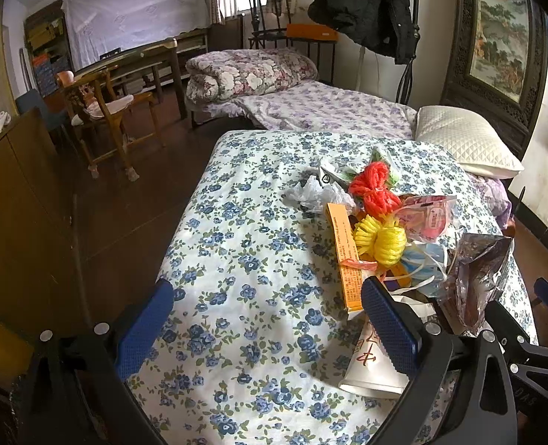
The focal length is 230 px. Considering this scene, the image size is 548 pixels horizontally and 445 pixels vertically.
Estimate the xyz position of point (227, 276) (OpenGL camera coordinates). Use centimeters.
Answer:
(-4.5, -5.2, -21.4)

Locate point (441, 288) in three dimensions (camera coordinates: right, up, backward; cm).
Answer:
(13.5, -5.4, -14.4)

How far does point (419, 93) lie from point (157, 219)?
1669mm

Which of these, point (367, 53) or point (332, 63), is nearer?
point (367, 53)

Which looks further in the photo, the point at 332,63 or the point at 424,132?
the point at 332,63

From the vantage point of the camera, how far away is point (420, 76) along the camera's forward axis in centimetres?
97.3

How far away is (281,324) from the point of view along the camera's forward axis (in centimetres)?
18.2

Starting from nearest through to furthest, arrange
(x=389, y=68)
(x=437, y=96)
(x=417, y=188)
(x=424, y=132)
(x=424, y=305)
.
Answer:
(x=424, y=305)
(x=417, y=188)
(x=424, y=132)
(x=437, y=96)
(x=389, y=68)

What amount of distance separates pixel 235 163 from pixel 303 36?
5.136 feet

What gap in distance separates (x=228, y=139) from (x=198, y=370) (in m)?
0.359

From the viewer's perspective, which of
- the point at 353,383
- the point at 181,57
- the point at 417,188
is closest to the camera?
the point at 353,383

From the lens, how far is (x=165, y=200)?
107.5 cm

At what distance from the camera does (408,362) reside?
0.058 metres

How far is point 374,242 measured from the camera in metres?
0.191

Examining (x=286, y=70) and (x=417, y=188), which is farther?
(x=286, y=70)

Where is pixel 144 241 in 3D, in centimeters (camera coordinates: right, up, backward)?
(-58.1, -9.0, -91.1)

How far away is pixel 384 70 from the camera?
1.153 meters

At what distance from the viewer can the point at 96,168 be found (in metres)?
1.190

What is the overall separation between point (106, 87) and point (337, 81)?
68.63 inches

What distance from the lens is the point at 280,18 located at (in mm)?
1470

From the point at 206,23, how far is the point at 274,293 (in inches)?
139.45

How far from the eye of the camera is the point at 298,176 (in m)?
0.315

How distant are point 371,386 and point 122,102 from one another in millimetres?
1540
